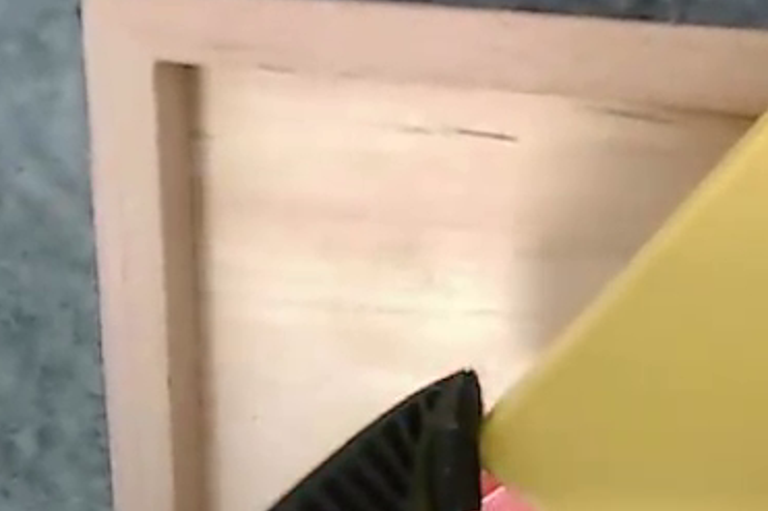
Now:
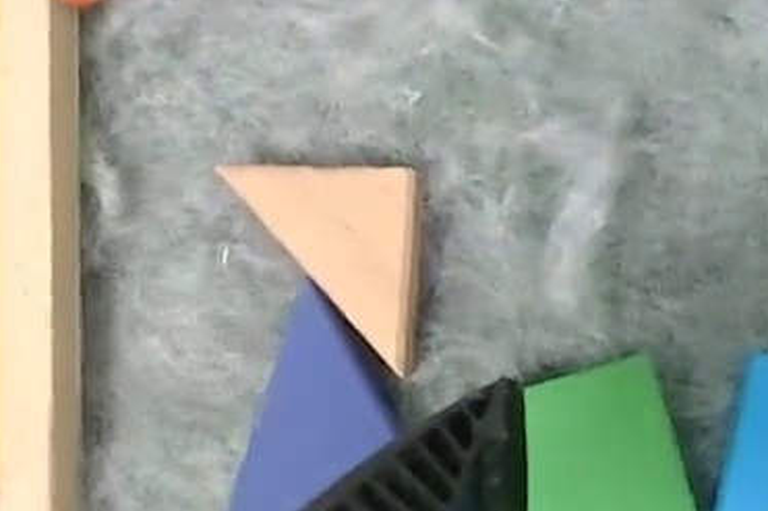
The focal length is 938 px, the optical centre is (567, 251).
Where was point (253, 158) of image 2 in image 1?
out of view
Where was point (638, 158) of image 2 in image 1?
out of view
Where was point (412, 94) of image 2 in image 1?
out of view
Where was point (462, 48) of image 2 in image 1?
out of view
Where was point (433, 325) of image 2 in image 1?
out of view
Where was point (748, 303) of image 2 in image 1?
out of view
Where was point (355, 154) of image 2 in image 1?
out of view
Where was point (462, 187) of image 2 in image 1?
out of view
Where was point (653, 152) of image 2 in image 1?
out of view
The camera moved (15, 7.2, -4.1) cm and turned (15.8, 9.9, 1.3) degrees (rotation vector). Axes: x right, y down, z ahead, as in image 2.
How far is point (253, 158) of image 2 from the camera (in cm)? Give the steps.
In image 1: out of view, so can't triangulate
Depth ≈ 17.2 cm
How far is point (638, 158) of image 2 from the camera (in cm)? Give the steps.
In image 1: out of view, so can't triangulate
Depth ≈ 16.9 cm
